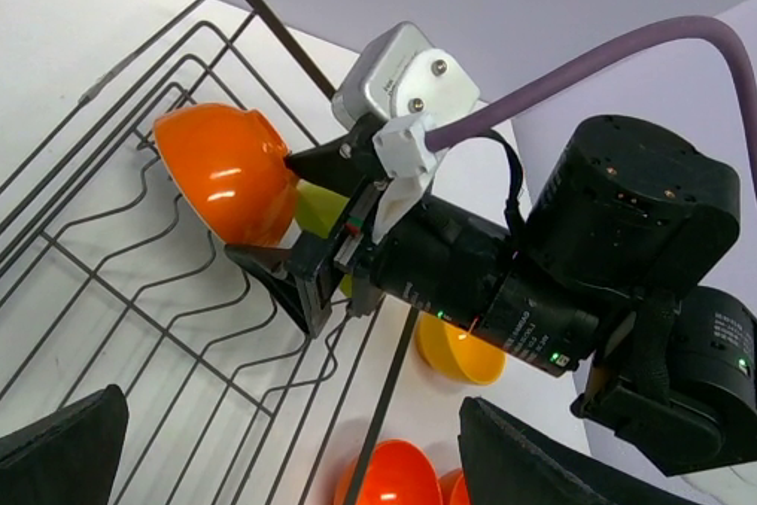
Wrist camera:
The TCP must translate sideways to align with the yellow bowl at (446, 356), by 13 centimeters to the right.
The orange bowl at (221, 151) lies to the gripper's left.
In this image, the dish rack at (96, 285) sits on the gripper's left.
The forward distance from the fingertips along the tool axis to the orange bowl at (221, 151) is 23 centimeters.
